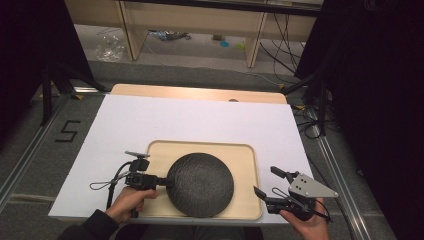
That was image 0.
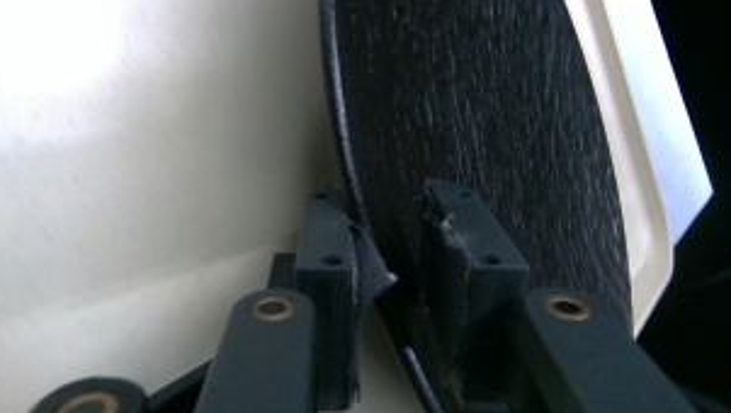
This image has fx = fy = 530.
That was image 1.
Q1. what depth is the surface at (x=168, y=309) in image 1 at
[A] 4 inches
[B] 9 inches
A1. A

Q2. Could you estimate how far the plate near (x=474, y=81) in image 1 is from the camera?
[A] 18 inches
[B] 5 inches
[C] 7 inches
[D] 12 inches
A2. C

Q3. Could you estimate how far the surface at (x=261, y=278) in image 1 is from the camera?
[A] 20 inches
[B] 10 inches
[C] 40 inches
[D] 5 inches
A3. D

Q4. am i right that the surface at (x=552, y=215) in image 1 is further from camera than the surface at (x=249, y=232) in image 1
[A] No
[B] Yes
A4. B

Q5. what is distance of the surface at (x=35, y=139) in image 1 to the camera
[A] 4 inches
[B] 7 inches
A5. A

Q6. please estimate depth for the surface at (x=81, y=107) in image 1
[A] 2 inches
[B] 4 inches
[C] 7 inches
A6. B

